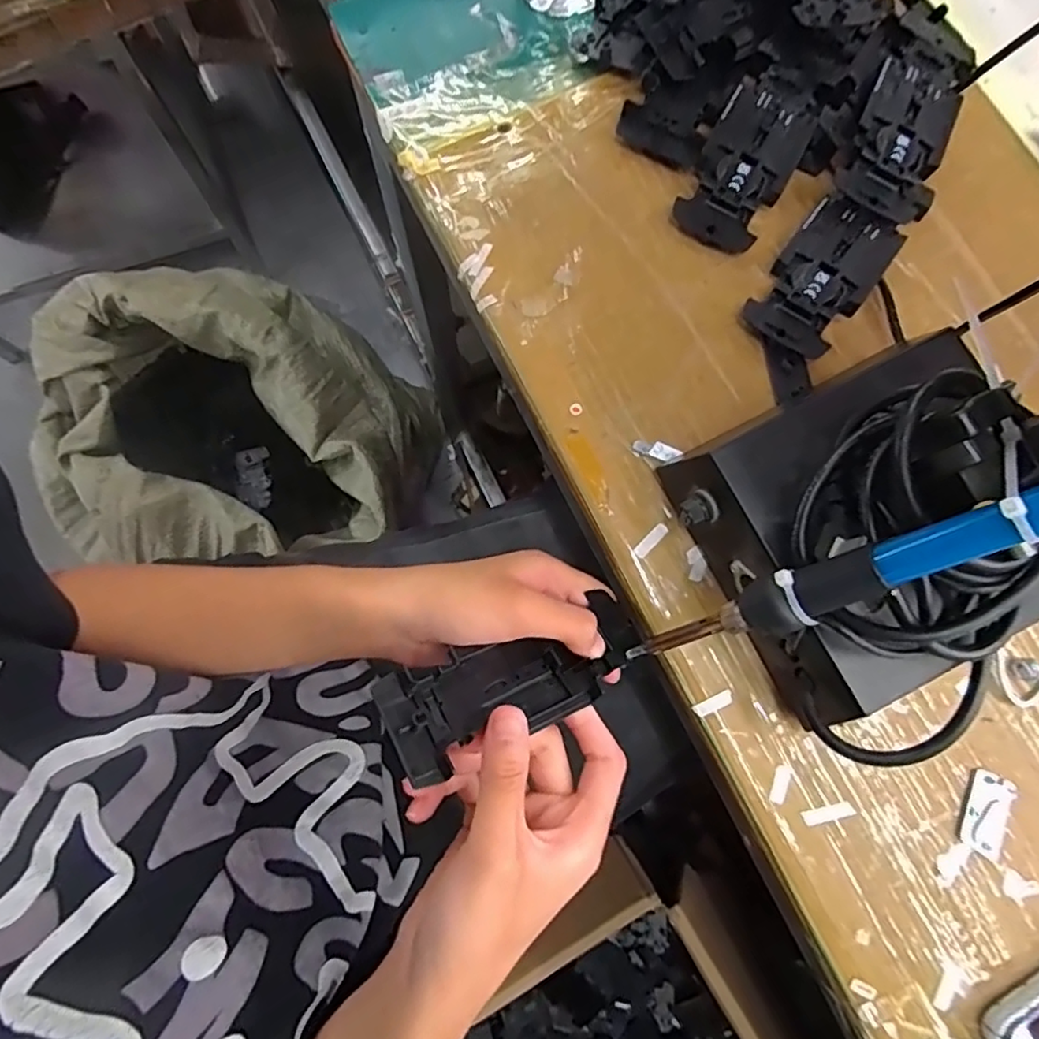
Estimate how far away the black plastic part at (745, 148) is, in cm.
33.5
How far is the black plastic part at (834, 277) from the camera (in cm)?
32.2
